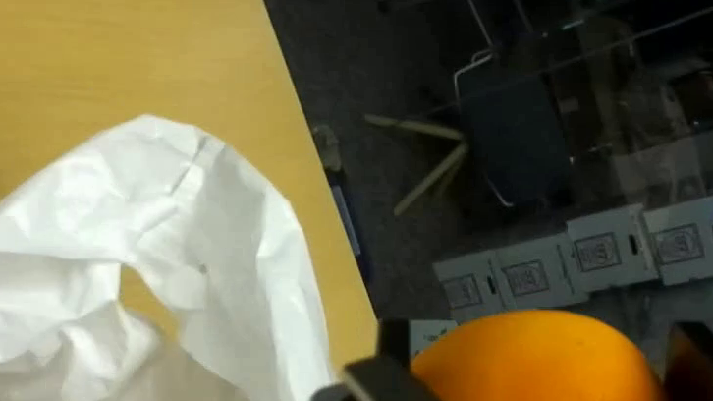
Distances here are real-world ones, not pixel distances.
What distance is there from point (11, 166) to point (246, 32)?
269 mm

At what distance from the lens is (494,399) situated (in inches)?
5.33

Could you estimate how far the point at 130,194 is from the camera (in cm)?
25.8

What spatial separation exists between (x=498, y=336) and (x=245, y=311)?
0.421 feet

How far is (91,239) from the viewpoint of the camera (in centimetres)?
24.2

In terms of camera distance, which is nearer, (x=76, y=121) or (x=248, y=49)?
(x=76, y=121)

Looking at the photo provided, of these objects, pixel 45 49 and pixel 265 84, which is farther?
pixel 265 84

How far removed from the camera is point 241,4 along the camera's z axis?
635mm

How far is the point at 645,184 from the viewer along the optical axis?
2911mm

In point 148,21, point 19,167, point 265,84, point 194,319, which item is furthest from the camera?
point 265,84

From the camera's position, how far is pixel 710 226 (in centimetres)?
244.0

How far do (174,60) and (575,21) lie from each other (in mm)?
2744

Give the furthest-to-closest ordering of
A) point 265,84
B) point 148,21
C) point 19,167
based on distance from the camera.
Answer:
point 265,84
point 148,21
point 19,167

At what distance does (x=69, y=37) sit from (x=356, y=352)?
0.337 m

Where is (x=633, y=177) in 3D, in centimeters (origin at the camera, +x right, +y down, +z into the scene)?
(114.8, -9.7, 292.4)

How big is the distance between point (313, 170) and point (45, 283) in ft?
1.464

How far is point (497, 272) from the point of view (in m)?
2.630

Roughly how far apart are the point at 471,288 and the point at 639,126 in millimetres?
1013

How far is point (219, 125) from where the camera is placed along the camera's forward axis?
564 millimetres

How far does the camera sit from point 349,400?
0.121 meters

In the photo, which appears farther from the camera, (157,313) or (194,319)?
(157,313)

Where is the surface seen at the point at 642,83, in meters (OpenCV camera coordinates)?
(1.175, -0.482, 2.926)

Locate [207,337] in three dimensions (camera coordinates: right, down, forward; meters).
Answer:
(-0.054, 0.050, 0.262)
